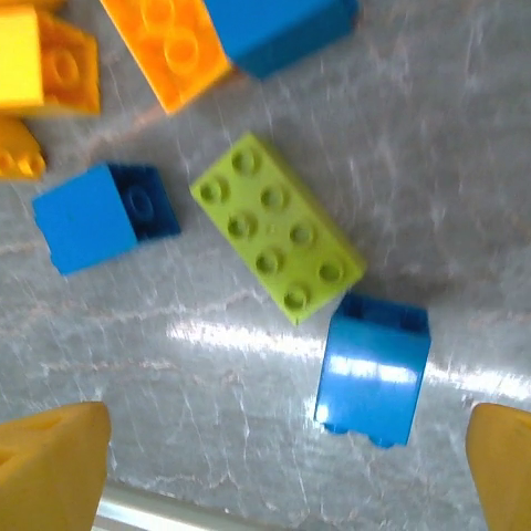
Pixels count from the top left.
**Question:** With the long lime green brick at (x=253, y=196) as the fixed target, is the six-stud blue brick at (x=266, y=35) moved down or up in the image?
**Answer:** down

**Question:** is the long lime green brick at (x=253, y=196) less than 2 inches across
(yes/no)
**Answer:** Yes.

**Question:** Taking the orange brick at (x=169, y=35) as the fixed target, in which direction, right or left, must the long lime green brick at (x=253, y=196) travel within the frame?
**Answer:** left

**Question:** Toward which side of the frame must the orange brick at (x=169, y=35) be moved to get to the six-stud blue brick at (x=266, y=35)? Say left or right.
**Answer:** right

